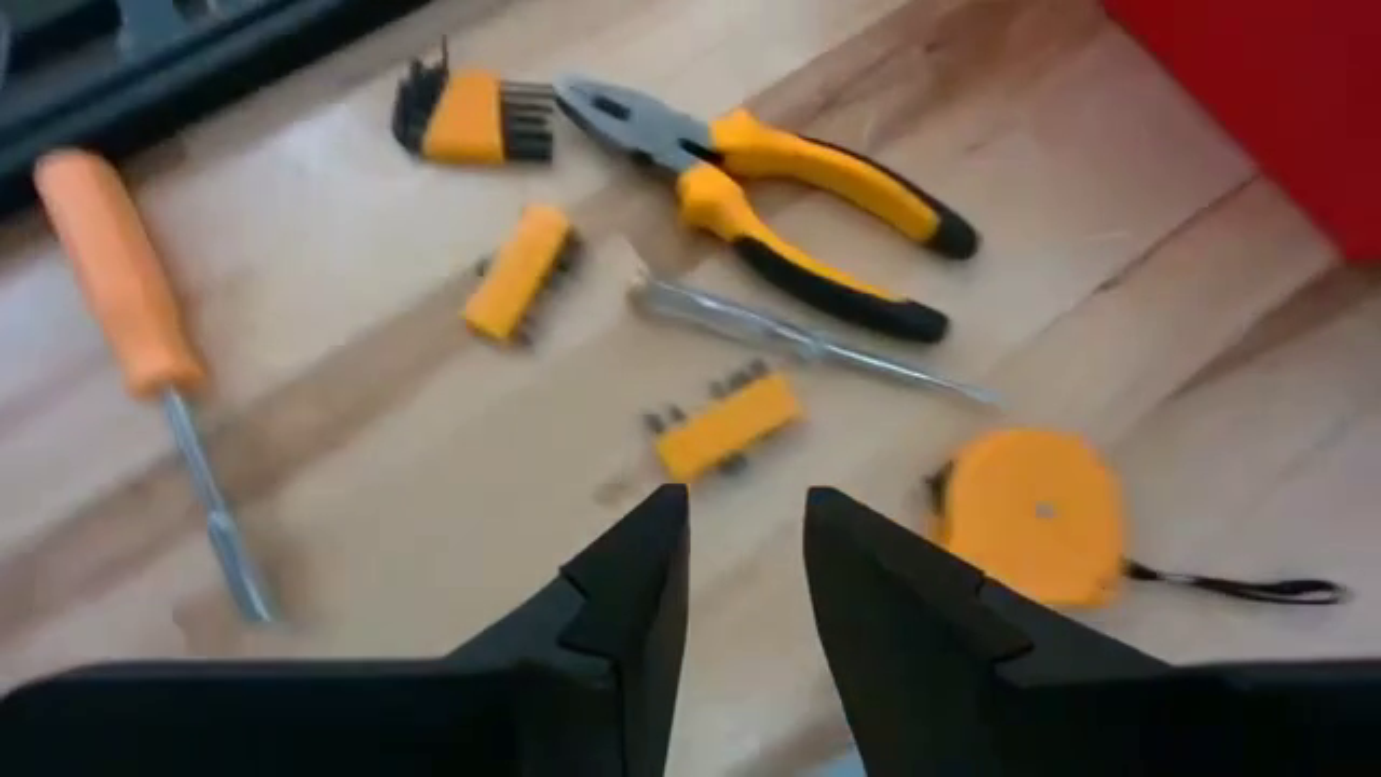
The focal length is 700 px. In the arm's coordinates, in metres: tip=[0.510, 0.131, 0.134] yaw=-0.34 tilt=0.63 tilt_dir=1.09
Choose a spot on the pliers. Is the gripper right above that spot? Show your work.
Pliers: pixel (702, 152)
Where the gripper would land: (689, 556)
Offset right in the image ~ 0.003 m
Offset up in the image ~ 0.140 m
Image right, in the arm's axes = (cos(yaw), sin(yaw)) = (cos(-0.34), sin(-0.34)) = (0.943, -0.333)
Image up, in the arm's axes = (-sin(yaw), cos(yaw)) = (0.333, 0.943)
Move = offset right * image right + offset up * image up = 0.003 * (0.943, -0.333) + 0.140 * (0.333, 0.943) = (0.049, 0.131) m
Goal = tip + move = (0.510, 0.131) + (0.049, 0.131) = (0.559, 0.262) m
Length of the move = sqrt(0.049**2 + 0.131**2) = 0.140 m
Lined up (within 0.02 m)? 0.140 >= 0.02, so no
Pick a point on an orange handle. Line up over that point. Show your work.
Orange handle: pixel (89, 203)
Where the gripper would land: (689, 556)
Offset right in the image ~ -0.199 m
Offset up in the image ~ 0.111 m
Image right, in the arm's axes = (cos(yaw), sin(yaw)) = (cos(-0.34), sin(-0.34)) = (0.943, -0.333)
Image up, in the arm's axes = (-sin(yaw), cos(yaw)) = (0.333, 0.943)
Move = offset right * image right + offset up * image up = -0.199 * (0.943, -0.333) + 0.111 * (0.333, 0.943) = (-0.151, 0.171) m
Goal = tip + move = (0.510, 0.131) + (-0.151, 0.171) = (0.359, 0.302) m
Length of the move = sqrt((-0.151)**2 + 0.171**2) = 0.228 m
Lined up before the move (within 0.02 m)? 0.228 >= 0.02, so no
